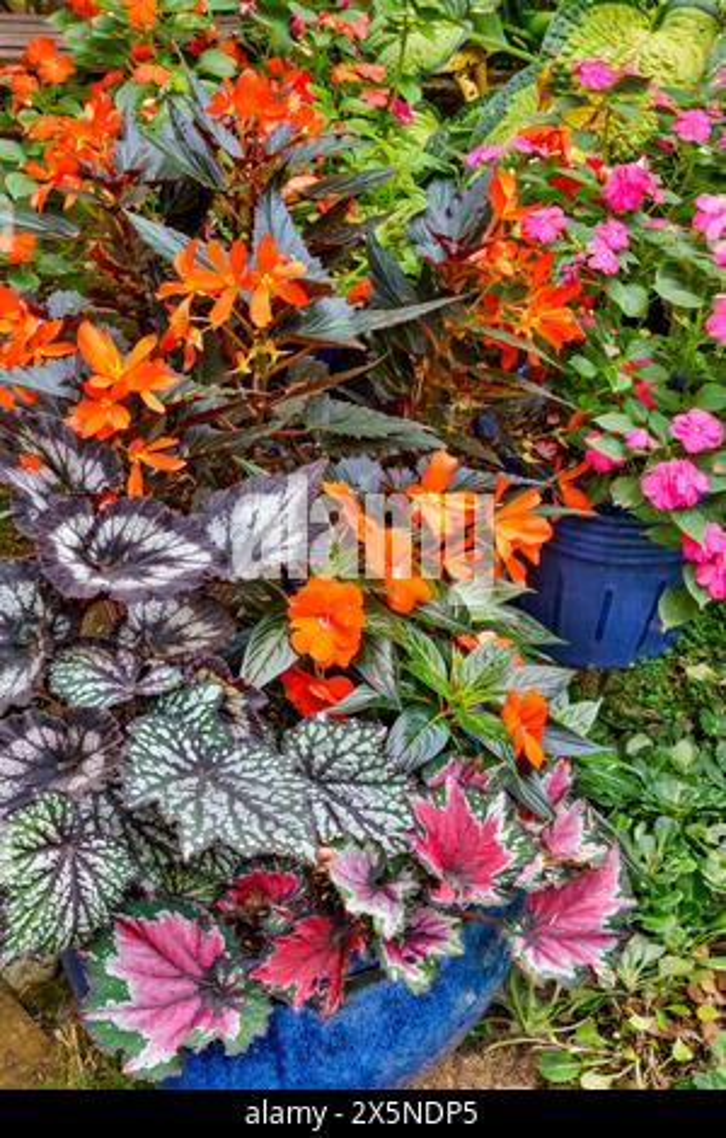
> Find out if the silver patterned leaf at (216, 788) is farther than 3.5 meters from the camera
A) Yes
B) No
B
